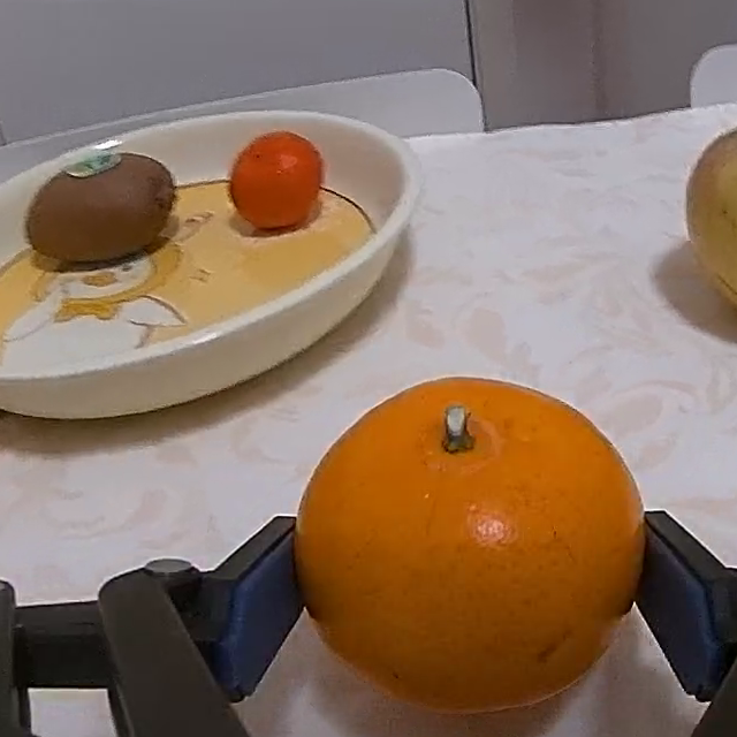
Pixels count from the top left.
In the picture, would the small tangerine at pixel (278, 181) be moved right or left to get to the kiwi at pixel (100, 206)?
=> left
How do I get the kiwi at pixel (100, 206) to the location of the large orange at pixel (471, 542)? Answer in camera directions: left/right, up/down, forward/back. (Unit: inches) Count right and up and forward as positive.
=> [5.5, -3.1, -7.1]
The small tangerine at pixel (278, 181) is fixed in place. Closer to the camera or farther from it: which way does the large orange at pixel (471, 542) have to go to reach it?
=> farther
